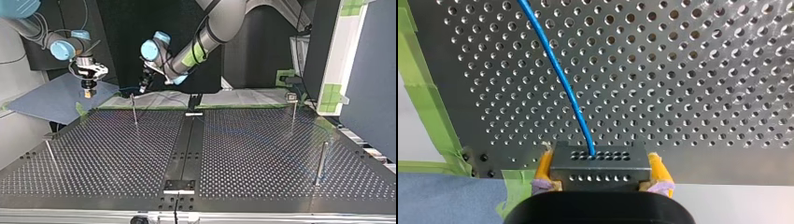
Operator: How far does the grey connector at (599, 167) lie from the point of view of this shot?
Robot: I'd say 114 mm.
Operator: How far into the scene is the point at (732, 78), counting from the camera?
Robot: The depth is 288 mm.
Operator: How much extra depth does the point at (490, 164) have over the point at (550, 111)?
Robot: The gap is 65 mm.
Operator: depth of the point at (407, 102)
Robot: It's about 367 mm away.
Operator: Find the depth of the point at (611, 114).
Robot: It's 331 mm away.
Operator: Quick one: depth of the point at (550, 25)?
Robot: Estimated at 286 mm.
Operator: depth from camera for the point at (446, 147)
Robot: Approximately 401 mm.
